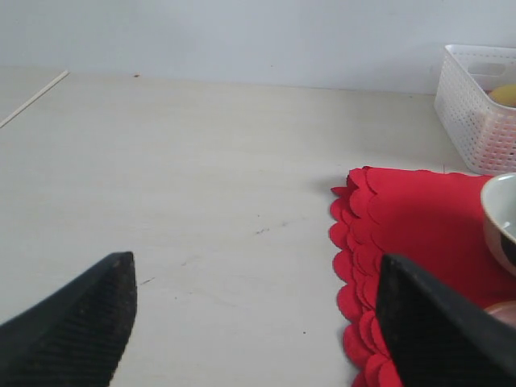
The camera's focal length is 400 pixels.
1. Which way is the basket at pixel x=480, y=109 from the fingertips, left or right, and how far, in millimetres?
right by 231 millimetres
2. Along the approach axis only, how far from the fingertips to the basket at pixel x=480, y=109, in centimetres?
31.4 centimetres
